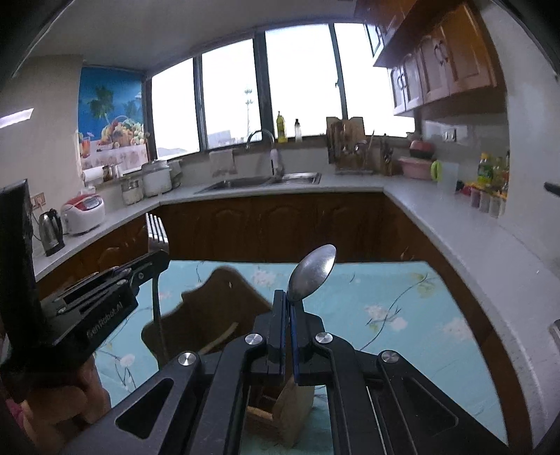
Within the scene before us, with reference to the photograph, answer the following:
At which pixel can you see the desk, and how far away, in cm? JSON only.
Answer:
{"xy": [403, 315], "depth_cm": 30.2}

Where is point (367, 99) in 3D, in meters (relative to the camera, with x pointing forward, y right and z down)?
(1.410, 0.689, -1.164)

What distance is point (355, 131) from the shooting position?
126.7 cm

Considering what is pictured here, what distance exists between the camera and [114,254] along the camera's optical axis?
0.939 metres

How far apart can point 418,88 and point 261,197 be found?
1125mm

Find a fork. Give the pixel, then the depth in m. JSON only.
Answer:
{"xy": [156, 231], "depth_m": 0.173}

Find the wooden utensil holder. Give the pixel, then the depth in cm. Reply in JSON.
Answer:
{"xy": [224, 315], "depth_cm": 17.6}

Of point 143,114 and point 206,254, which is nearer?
point 206,254

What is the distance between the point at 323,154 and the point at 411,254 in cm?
111.5

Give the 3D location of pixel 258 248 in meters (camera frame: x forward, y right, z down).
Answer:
(1.298, -0.154, 0.049)

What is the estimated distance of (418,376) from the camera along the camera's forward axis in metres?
0.051

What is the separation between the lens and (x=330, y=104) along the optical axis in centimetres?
149.7

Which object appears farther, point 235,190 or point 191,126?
point 191,126

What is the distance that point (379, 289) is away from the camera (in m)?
0.373

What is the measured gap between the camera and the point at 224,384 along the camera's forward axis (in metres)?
0.053

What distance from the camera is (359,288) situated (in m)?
0.385

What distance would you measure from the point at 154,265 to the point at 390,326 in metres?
0.323

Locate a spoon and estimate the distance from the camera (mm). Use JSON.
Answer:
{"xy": [312, 273], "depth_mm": 112}

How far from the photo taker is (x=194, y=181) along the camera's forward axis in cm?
179.3

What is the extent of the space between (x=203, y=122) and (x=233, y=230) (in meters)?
1.234

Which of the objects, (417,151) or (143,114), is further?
(143,114)
